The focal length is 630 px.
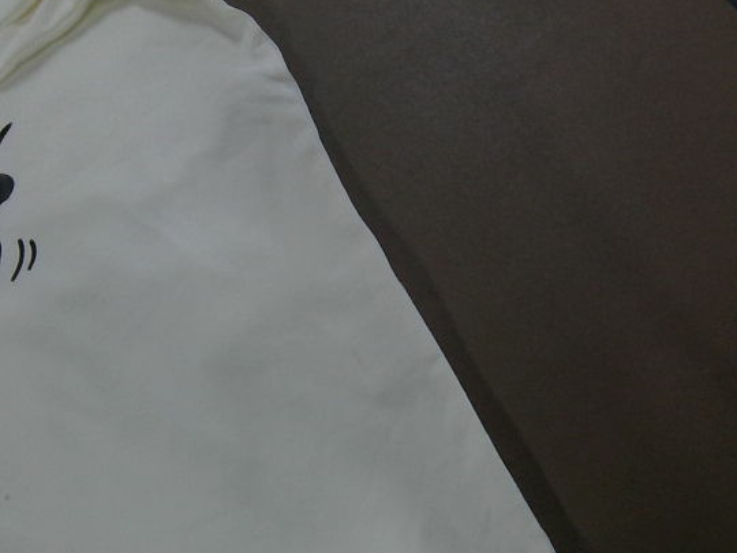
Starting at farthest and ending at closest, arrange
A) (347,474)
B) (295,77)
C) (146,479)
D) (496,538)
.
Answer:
1. (295,77)
2. (146,479)
3. (347,474)
4. (496,538)

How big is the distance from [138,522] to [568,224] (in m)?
0.211

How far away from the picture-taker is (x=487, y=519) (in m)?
0.221

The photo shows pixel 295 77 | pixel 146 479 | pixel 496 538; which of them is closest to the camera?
pixel 496 538

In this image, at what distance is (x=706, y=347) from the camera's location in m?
0.218

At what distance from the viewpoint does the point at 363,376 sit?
248mm

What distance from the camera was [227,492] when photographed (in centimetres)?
25.3

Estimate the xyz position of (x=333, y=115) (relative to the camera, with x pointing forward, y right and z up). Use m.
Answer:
(0.288, -0.016, 0.073)

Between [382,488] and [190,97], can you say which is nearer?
[382,488]

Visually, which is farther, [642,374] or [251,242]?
[251,242]

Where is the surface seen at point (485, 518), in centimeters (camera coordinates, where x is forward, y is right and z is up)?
(22.1, 4.1, -8.6)

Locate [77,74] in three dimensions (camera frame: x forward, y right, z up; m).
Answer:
(0.340, -0.153, 0.106)

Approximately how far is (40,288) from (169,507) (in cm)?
12.6

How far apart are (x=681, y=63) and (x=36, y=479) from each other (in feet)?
1.058

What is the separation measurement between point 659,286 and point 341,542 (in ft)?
0.497

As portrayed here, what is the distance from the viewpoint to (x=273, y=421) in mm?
255

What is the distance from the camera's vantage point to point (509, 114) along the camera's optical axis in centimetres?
26.3

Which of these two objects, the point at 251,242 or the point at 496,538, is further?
the point at 251,242

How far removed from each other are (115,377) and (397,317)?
130mm

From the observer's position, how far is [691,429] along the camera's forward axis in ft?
0.697

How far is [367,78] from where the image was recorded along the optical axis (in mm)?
288

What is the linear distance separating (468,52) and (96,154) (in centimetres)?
18.8

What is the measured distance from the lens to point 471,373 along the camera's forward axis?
23.9 cm
